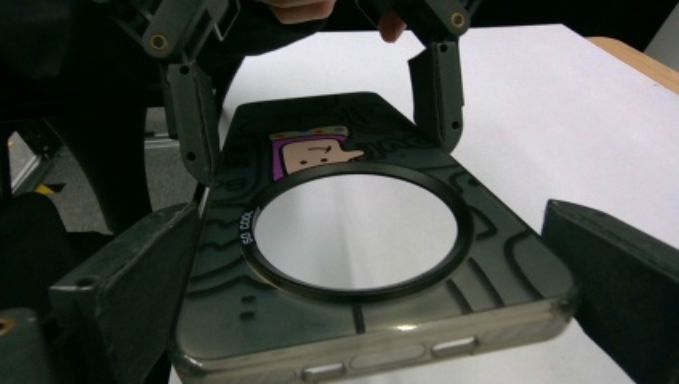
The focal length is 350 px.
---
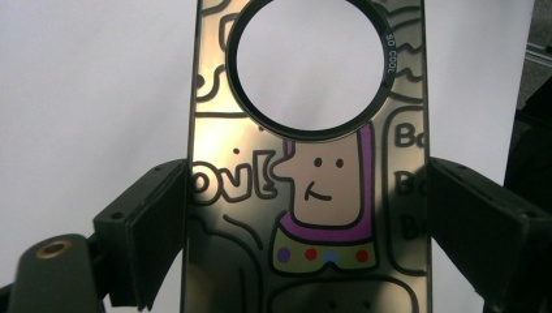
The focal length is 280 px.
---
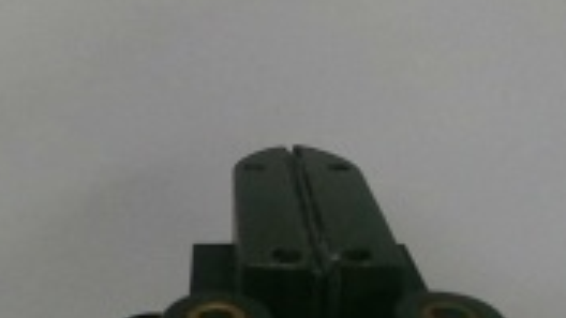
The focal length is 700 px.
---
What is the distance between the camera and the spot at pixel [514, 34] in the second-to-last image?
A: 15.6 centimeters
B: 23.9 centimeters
B: 23.9 centimeters
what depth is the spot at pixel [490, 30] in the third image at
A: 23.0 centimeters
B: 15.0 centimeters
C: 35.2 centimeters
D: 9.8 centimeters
B: 15.0 centimeters
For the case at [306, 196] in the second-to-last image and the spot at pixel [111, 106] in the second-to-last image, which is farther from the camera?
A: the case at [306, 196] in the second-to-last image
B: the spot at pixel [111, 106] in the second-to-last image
B: the spot at pixel [111, 106] in the second-to-last image
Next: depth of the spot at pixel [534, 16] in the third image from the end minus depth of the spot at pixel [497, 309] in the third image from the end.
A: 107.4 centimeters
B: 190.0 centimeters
A: 107.4 centimeters
